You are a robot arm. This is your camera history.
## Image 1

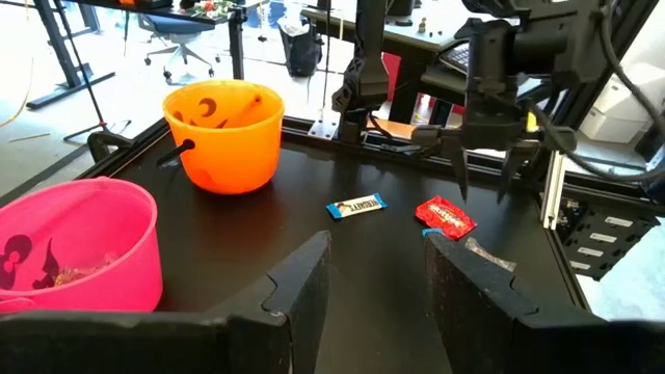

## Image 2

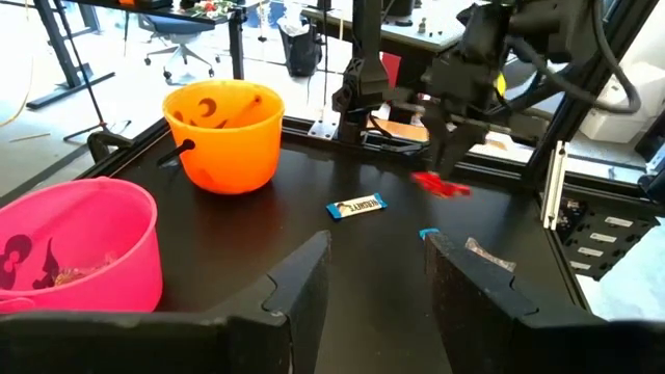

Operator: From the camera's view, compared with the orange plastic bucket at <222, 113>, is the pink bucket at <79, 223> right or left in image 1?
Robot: left
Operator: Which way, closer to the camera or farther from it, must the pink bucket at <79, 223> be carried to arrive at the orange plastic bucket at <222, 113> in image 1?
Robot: farther
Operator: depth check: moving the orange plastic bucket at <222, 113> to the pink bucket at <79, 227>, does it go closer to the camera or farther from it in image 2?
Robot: closer
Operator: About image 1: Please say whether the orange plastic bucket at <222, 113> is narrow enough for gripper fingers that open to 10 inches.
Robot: yes
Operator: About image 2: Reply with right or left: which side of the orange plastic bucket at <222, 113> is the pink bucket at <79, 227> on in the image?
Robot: left
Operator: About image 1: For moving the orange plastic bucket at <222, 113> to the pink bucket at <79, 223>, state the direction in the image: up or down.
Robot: down
